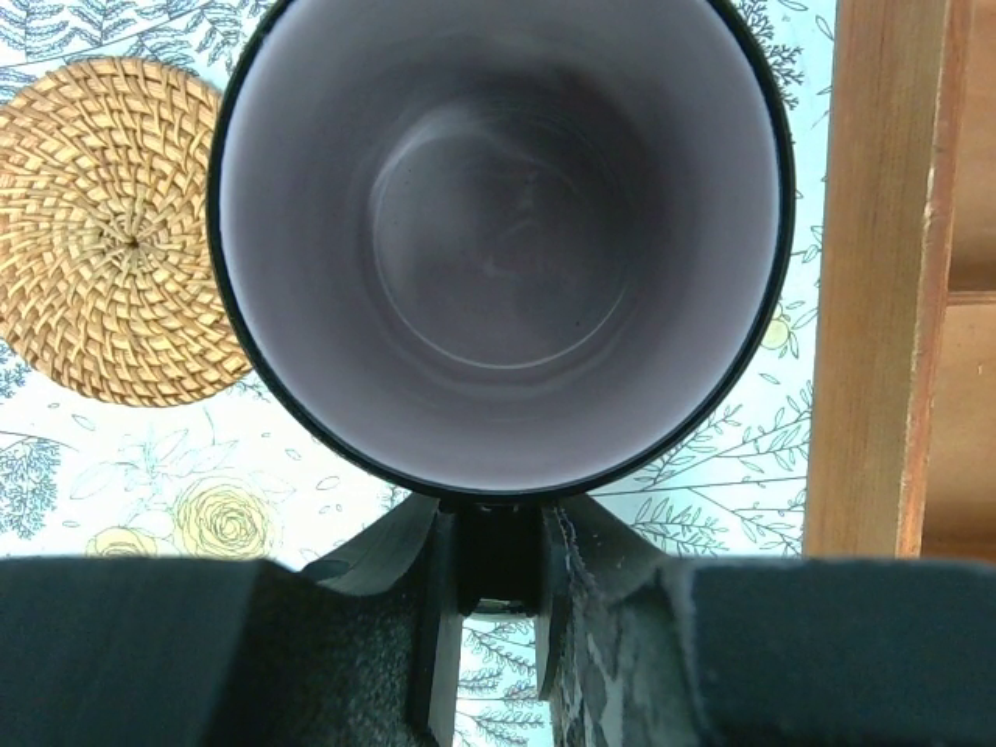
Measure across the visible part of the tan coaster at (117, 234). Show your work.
Actual size ~ 10.6 cm
Edge pixels: (92, 59), (132, 407)
Size in the image = sqrt((132 - 92)**2 + (407 - 59)**2) = 350 px
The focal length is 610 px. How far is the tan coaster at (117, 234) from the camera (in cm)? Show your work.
Depth = focal length * actual size / size in the image = 610 * 10.6 / 350 = 18.5 cm
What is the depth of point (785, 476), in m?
0.197
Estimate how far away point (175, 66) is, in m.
0.184
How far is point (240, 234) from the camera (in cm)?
9.2
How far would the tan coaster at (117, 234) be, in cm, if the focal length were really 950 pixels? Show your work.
Depth = focal length * actual size / size in the image = 950 * 10.6 / 350 = 28.8 cm
